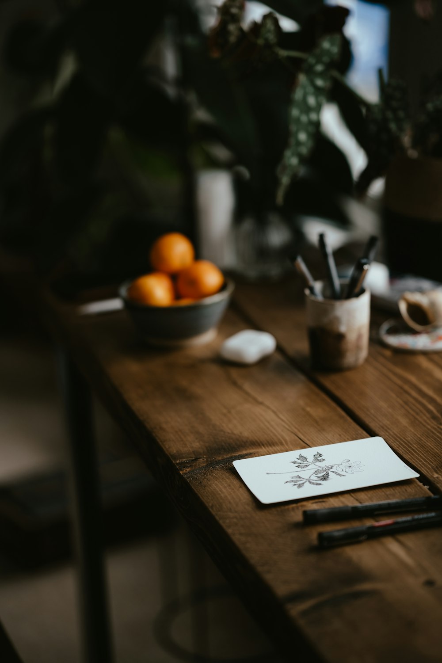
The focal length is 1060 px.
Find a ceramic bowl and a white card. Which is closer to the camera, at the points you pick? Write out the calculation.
Ceramic bowl: pixel (179, 318), depth ≈ 124.1 cm
White card: pixel (322, 470), depth ≈ 99.7 cm
Depths: 99.7 < 124.1
Answer: white card
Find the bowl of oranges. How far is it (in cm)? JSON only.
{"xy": [177, 295], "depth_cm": 130.4}
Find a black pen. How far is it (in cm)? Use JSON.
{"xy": [330, 266], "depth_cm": 120.9}
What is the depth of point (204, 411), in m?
1.12
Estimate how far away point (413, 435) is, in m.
1.05
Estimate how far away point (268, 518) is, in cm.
94.3
